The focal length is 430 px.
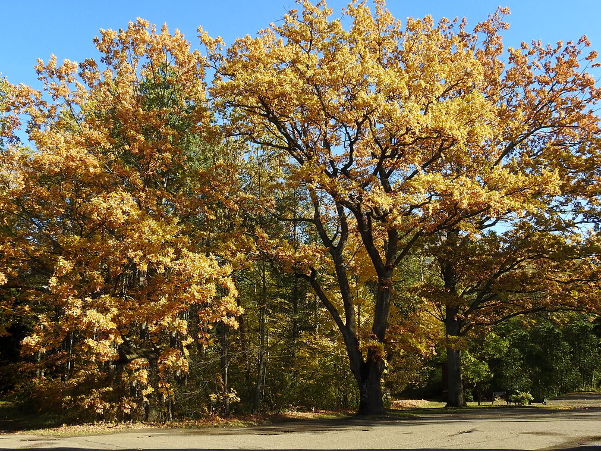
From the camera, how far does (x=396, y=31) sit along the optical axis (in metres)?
14.8

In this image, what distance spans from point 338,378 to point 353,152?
1056cm

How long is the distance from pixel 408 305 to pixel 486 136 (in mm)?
11892

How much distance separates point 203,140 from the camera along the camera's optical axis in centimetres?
1864

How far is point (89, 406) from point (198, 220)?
8.20 m

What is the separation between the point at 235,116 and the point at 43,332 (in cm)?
854

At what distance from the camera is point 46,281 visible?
13091mm

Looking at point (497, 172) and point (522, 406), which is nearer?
point (497, 172)

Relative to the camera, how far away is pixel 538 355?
2446 cm

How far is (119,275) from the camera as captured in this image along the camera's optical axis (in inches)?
538

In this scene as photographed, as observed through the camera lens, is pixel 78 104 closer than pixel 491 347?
Yes

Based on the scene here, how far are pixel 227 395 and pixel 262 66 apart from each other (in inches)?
425

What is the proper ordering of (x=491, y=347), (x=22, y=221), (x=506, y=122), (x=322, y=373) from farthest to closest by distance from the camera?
1. (x=491, y=347)
2. (x=322, y=373)
3. (x=506, y=122)
4. (x=22, y=221)

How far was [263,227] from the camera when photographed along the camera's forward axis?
61.2 feet

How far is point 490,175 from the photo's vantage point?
12.0 meters

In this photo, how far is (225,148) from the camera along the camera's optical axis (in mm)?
18650

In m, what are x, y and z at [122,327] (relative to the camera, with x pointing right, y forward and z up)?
(-4.53, 10.73, -2.58)

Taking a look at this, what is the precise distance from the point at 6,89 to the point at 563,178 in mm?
20716

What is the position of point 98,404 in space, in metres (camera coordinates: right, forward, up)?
(-5.87, 12.30, -5.22)

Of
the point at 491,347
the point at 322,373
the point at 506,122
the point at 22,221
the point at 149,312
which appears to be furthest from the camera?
the point at 491,347

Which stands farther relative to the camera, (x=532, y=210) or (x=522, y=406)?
(x=522, y=406)

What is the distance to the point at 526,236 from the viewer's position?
1567 centimetres

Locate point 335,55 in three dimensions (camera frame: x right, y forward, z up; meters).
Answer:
(1.06, 13.11, 5.19)
